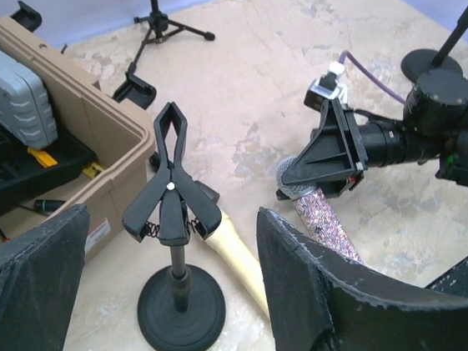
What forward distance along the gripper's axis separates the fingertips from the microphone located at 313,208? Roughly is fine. About 159 millimetres along the axis.
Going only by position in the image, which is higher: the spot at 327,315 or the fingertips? In the image, the fingertips appear higher than the spot at 327,315.
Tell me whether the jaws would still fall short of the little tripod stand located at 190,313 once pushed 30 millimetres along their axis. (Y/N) Y
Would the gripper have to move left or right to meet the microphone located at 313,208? Easy: right.
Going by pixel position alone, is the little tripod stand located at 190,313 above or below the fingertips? The little tripod stand located at 190,313 appears below the fingertips in the picture.
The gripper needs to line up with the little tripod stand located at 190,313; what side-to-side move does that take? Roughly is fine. Estimate: 6 millimetres to the right.
